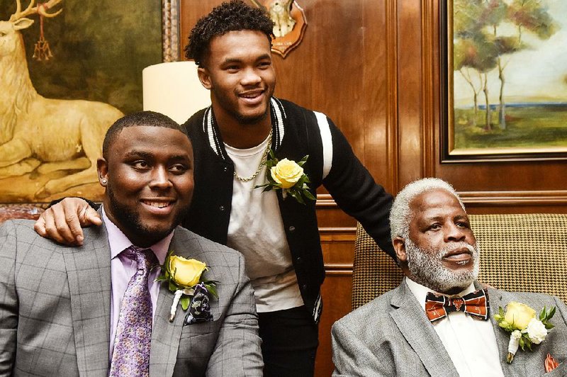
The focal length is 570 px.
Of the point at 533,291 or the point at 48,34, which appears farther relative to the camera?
the point at 48,34

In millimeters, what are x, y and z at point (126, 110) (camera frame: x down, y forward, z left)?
(-582, 4238, 1167)

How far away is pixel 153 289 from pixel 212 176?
0.62 m

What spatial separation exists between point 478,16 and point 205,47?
2.16 m

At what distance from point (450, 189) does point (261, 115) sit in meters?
0.94

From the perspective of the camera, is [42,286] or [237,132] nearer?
[42,286]

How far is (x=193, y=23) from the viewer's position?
162 inches

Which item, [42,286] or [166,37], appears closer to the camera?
[42,286]

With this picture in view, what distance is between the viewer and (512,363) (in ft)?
7.42

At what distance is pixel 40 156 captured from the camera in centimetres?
434

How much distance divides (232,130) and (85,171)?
2.23 meters

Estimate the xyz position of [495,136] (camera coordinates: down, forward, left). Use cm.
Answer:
(-35, 379, -141)

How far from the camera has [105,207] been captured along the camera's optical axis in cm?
205

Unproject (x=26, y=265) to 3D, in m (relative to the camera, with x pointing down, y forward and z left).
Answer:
(0.24, 1.79, 0.80)

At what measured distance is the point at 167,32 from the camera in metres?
4.13

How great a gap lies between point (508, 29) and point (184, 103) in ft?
7.13

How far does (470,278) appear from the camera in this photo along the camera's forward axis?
240 centimetres

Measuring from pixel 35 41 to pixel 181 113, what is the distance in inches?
69.4

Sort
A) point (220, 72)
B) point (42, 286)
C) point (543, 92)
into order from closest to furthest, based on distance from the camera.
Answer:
point (42, 286), point (220, 72), point (543, 92)

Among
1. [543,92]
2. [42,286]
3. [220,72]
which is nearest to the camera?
[42,286]

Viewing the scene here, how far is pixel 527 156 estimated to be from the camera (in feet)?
12.3

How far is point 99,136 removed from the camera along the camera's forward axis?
14.1ft

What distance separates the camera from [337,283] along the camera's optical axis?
397 centimetres
